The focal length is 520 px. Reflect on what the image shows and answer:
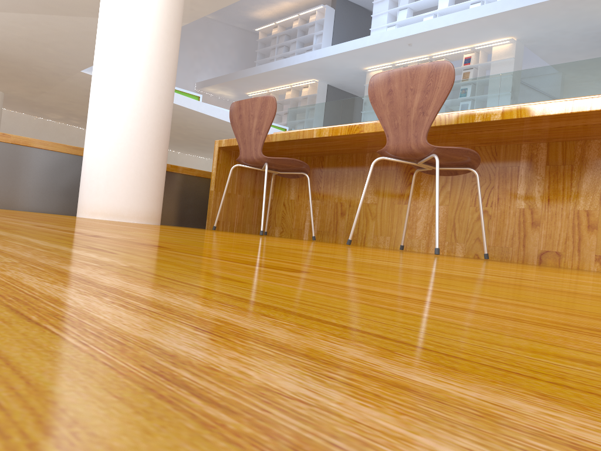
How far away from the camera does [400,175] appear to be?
2918 millimetres

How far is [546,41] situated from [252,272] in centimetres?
1124

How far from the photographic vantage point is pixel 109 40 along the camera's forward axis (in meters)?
2.63

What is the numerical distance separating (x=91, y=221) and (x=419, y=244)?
1.74 m

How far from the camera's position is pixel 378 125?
2.48 meters

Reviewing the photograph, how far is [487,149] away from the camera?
2.55 m

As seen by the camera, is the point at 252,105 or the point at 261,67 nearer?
the point at 252,105

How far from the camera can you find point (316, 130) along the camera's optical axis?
279 centimetres

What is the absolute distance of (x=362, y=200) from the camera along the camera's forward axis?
2.09m

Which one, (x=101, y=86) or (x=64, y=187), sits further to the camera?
(x=64, y=187)

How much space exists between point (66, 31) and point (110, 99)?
591 cm

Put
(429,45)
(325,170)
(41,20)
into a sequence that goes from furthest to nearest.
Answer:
(429,45)
(41,20)
(325,170)

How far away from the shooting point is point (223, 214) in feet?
11.6

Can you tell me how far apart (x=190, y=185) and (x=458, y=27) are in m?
7.80

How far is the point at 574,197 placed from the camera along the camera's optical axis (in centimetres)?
224

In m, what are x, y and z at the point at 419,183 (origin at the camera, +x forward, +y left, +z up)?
(2.82, -0.65, 0.23)

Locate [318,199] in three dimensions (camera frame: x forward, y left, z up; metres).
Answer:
(3.37, -0.12, 0.17)

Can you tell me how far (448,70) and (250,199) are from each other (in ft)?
6.75

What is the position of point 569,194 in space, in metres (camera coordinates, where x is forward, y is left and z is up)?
(2.26, -1.17, 0.14)

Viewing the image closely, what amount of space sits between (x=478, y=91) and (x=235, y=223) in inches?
276

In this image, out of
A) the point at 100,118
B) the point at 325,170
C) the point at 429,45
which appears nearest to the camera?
the point at 100,118

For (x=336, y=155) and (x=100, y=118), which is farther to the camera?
(x=336, y=155)

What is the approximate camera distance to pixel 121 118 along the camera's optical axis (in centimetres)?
261
